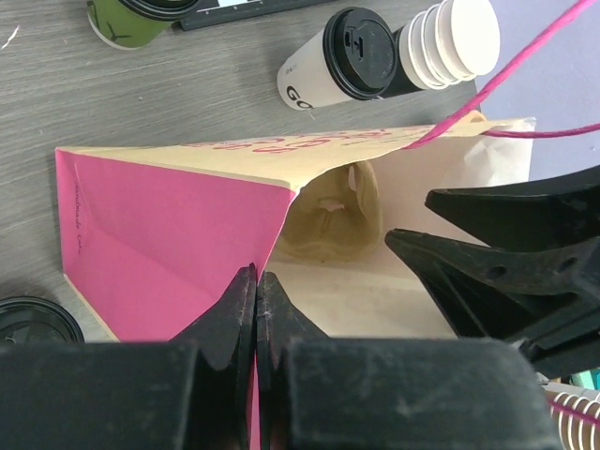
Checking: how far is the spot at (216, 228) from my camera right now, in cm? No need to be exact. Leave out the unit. 15
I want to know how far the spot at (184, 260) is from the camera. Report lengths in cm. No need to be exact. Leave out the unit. 18
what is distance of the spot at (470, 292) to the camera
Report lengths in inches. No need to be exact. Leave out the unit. 8
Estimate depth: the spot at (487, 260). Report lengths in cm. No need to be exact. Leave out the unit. 18
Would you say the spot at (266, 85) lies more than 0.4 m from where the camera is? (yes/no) yes
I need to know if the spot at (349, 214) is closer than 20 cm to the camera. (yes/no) no
